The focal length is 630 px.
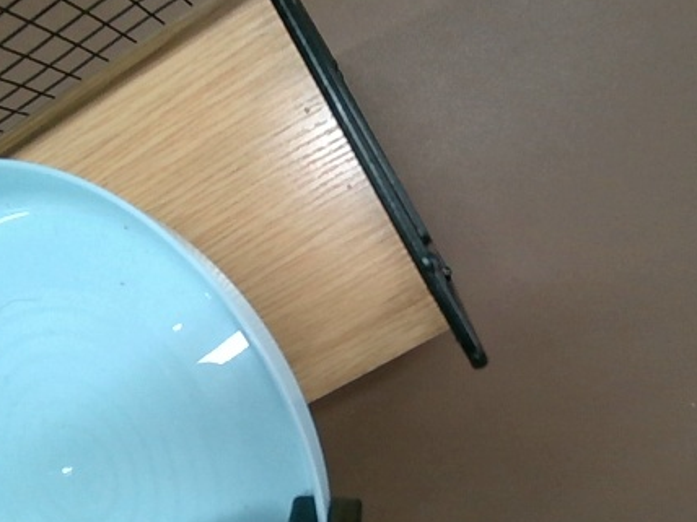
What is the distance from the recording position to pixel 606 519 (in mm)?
393

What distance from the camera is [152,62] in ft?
0.82

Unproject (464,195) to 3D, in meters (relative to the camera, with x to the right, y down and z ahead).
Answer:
(0.073, -0.040, 0.394)

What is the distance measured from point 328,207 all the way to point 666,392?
27.1 cm

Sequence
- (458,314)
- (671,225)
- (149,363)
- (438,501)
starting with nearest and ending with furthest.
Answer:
1. (458,314)
2. (149,363)
3. (671,225)
4. (438,501)

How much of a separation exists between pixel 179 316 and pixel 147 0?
0.31 meters

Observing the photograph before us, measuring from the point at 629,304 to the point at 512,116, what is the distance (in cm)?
13.8

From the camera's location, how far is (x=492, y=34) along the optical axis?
386 millimetres

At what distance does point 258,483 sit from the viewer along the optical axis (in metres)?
0.17

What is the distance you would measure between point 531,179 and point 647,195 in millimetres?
70

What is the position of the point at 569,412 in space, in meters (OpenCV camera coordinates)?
(0.142, 0.097, 0.393)

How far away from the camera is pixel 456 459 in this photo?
404mm

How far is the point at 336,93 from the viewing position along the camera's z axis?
5.91 inches

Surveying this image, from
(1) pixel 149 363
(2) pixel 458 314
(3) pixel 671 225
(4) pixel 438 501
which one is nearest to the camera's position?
(2) pixel 458 314

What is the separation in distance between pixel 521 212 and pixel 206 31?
22.3 cm

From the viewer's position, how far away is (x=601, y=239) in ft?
1.26

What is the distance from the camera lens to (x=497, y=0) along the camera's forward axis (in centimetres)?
38.5

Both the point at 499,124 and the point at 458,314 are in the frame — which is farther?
the point at 499,124

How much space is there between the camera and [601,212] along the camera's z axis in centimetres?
38.4

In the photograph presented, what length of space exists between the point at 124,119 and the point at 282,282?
0.288 ft

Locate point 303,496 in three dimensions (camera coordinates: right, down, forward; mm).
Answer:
(-11, 59, 153)

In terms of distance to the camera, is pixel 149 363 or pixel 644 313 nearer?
pixel 149 363
